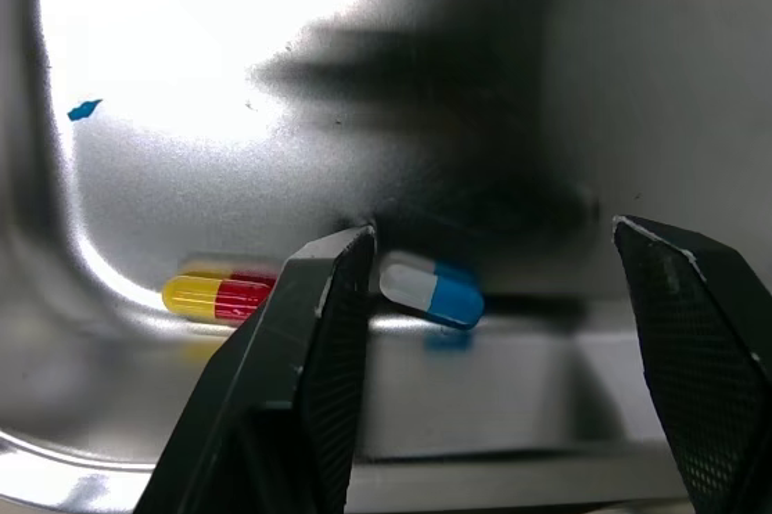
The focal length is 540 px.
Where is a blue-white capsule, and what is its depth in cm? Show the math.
Pixel: (430, 291)
Edge pixels: (379, 274), (483, 307)
Size in pixels = sqrt((483 - 379)**2 + (307 - 274)**2) = 109 px
Physical size ~ 2.1 cm
Distance = focal length * physical size / size in pixels = 540 * 2.1 / 109 = 10.4 cm
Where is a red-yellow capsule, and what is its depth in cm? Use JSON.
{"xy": [219, 294], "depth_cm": 9.9}
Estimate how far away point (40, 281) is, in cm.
9.5
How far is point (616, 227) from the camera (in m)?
0.10
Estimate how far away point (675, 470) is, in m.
0.10
